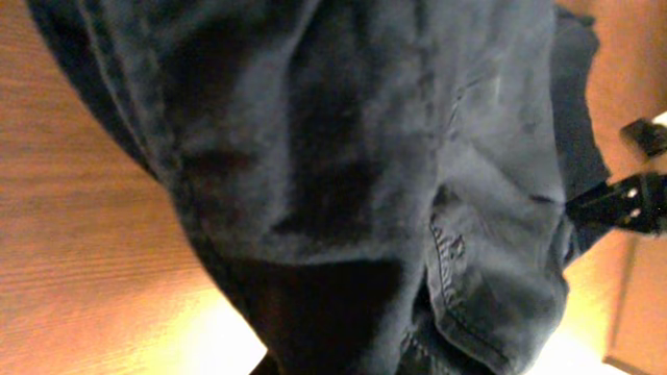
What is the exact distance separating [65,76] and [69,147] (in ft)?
0.088

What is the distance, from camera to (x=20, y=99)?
0.121m

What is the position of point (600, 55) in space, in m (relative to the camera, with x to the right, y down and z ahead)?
(0.334, -0.167, 0.421)

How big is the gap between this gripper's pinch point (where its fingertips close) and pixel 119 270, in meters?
0.107

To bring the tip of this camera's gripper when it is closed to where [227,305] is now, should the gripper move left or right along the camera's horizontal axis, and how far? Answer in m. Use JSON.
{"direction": "left", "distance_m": 0.056}

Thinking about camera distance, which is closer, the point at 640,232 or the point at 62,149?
the point at 62,149

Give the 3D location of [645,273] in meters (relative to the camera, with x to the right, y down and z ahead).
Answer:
(0.600, 0.164, 0.648)

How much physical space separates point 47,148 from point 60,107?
1.6 cm

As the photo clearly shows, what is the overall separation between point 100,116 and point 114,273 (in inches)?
2.66

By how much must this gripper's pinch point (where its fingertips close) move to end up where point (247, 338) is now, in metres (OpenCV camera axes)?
(-0.048, 0.050, 0.094)

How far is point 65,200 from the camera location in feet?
0.436

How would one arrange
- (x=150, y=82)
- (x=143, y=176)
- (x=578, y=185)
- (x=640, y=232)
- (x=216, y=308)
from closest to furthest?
(x=150, y=82) → (x=143, y=176) → (x=216, y=308) → (x=640, y=232) → (x=578, y=185)

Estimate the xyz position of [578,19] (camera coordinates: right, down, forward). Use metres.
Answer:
(0.266, -0.185, 0.365)

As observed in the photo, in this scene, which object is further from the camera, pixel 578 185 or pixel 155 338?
pixel 578 185

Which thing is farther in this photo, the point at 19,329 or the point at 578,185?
the point at 578,185

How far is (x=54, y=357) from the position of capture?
0.455 feet

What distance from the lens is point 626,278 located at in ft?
2.154

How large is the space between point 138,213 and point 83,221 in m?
0.020

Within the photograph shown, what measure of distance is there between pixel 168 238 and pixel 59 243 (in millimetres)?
40

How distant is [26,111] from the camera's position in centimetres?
12.3

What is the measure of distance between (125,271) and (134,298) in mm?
14

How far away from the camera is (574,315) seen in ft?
1.677

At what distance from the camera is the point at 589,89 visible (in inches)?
16.32

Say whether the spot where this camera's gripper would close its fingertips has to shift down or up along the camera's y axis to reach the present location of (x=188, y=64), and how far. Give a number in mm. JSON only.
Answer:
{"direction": "up", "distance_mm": 81}

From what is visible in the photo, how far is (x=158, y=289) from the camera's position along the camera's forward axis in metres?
0.158

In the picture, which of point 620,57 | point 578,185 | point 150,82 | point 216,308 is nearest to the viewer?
point 150,82

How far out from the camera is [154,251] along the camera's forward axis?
6.09 inches
